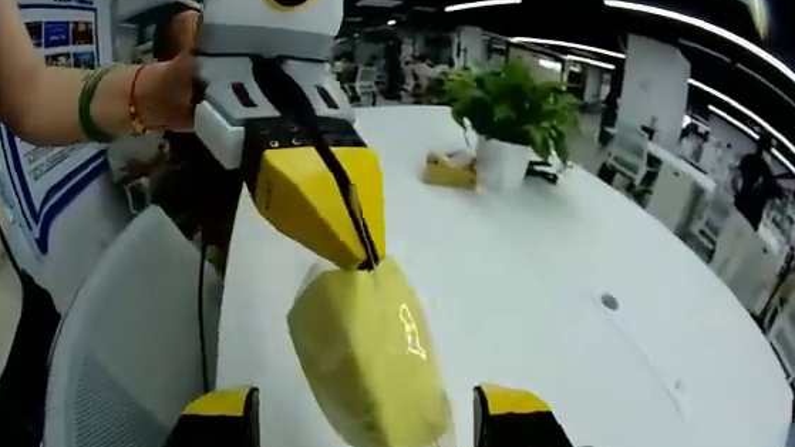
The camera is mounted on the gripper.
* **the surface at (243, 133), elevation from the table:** 27.4 centimetres.
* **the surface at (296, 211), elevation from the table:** 25.1 centimetres.
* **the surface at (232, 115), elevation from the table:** 28.2 centimetres.
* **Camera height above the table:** 29.8 centimetres.
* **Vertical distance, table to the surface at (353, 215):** 24.7 centimetres.
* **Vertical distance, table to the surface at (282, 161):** 26.6 centimetres.
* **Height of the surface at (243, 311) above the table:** 0.0 centimetres.
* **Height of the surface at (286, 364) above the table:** 0.0 centimetres.
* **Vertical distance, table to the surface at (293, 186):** 26.0 centimetres.
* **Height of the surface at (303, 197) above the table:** 25.7 centimetres.
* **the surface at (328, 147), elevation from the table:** 26.5 centimetres.
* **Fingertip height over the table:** 17.6 centimetres.
